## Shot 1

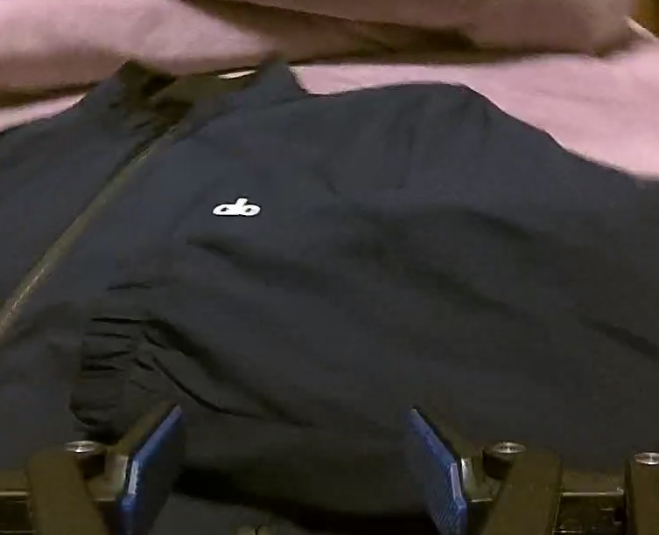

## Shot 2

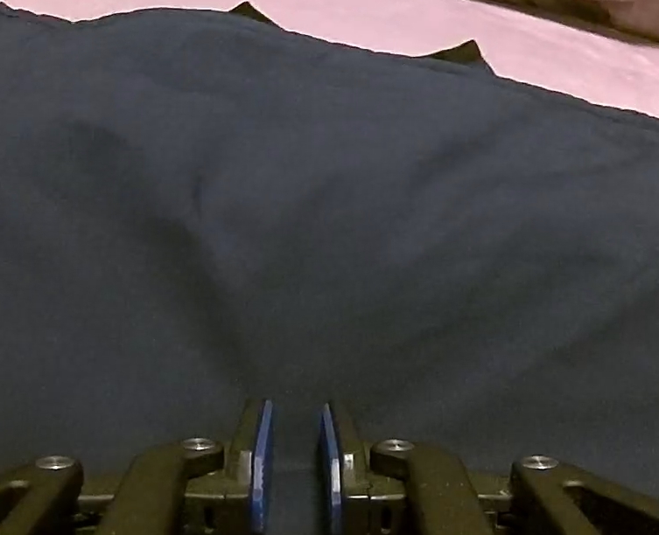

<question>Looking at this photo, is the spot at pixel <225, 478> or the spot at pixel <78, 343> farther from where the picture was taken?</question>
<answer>the spot at pixel <78, 343></answer>
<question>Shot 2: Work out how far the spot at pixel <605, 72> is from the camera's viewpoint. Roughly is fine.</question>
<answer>521 mm</answer>
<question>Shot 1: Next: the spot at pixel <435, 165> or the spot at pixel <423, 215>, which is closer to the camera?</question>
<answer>the spot at pixel <423, 215></answer>
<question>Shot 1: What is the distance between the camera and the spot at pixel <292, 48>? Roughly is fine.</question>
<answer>662 mm</answer>
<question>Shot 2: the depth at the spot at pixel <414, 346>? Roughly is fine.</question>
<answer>153 mm</answer>
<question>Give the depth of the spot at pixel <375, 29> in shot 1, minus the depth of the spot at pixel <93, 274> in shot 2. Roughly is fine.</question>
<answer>499 mm</answer>
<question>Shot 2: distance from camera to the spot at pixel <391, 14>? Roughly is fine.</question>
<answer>576 mm</answer>
